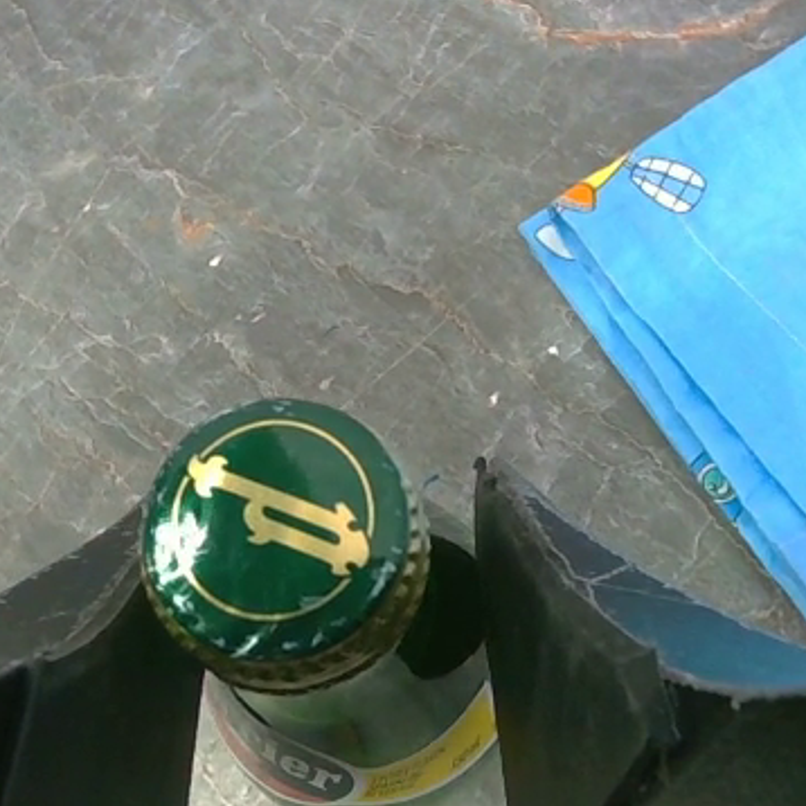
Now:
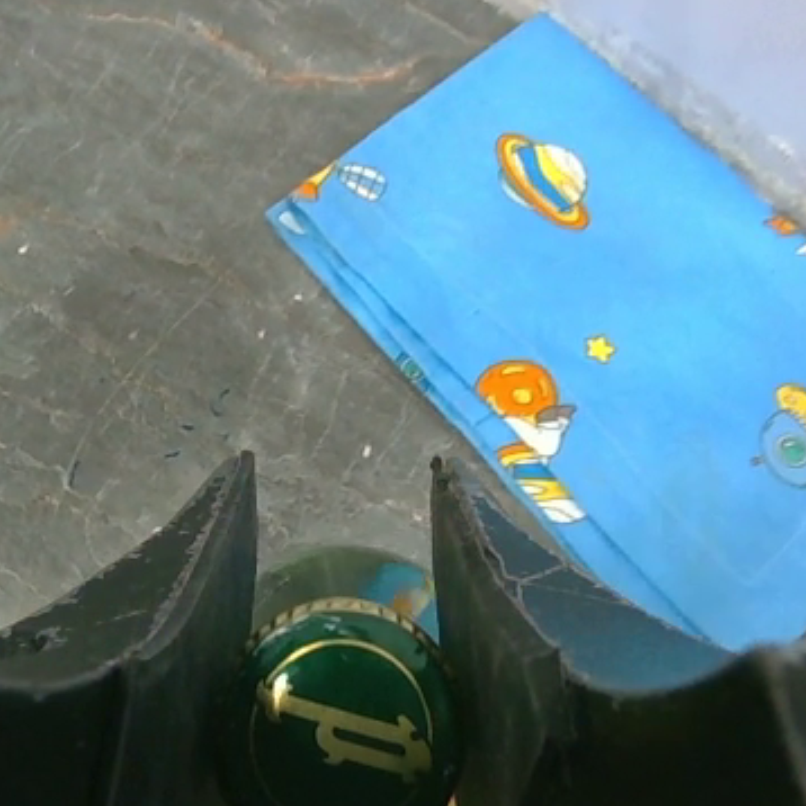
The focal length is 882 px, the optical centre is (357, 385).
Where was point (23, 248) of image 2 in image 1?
[215, 260]
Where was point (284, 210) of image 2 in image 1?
[546, 223]
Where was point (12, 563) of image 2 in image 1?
hidden
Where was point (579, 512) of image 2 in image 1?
out of view
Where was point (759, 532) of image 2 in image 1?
out of view
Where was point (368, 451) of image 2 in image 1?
hidden
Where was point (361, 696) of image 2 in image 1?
moved
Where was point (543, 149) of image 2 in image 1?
out of view
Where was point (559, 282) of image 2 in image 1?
out of view
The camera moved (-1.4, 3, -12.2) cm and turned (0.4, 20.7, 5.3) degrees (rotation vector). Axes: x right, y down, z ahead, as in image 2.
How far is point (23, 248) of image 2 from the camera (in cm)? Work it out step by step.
In image 1: (215, 260)
Lens distortion: small
Without the rotation = (215, 260) rotated by (-0.4, -20.7, -5.3) degrees = (-161, 281)
Disparity in x = -161 − 23 = -184 px
Pixels from centre = -161 − 357 = -518 px
Depth = (focal length × move right − pixels from centre × move ahead) ÷ disparity = (882 × (-1.4) − (-518) × (-12.2)) ÷ (-184) = (-1234.8 − 6319.6) ÷ (-184) = -7554.4 ÷ (-184) = 41.1 cm
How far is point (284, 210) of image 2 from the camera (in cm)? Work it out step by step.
In image 1: (546, 223)
Lens distortion: small
Without the rotation = (546, 223) rotated by (-0.4, -20.7, -5.3) degrees = (209, 229)
Disparity in x = 209 − 284 = -75 px
Pixels from centre = 209 − 357 = -148 px
Depth = (focal length × move right − pixels from centre × move ahead) ÷ disparity = (882 × (-1.4) − (-148) × (-12.2)) ÷ (-75) = (-1234.8 − 1805.6) ÷ (-75) = -3040.4 ÷ (-75) = 40.5 cm
